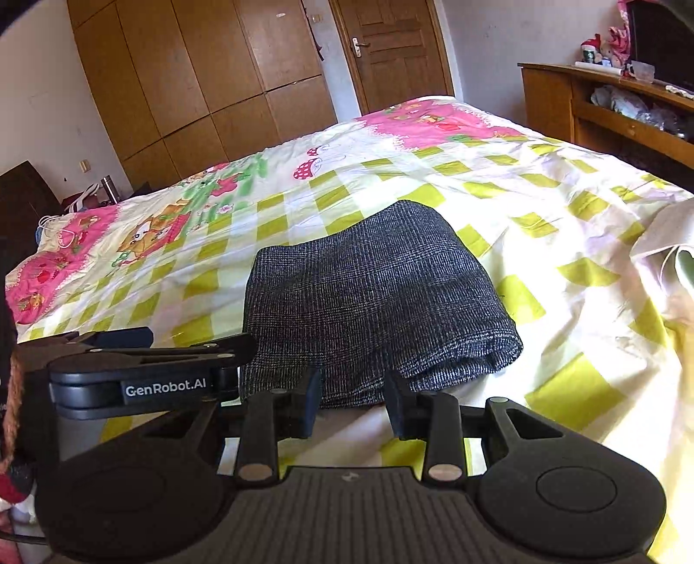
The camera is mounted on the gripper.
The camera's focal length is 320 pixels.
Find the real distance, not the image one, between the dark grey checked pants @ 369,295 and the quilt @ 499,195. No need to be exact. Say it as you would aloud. Twenty-seven centimetres.
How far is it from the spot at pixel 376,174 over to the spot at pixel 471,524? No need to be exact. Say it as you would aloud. Fifty-five centimetres.
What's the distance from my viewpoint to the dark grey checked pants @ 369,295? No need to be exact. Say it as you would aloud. Twenty-eight centimetres.
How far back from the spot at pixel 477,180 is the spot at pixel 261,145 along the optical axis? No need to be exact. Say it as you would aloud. One hundred sixty-one centimetres.
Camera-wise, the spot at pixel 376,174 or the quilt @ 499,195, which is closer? The quilt @ 499,195.
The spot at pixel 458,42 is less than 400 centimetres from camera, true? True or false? True.
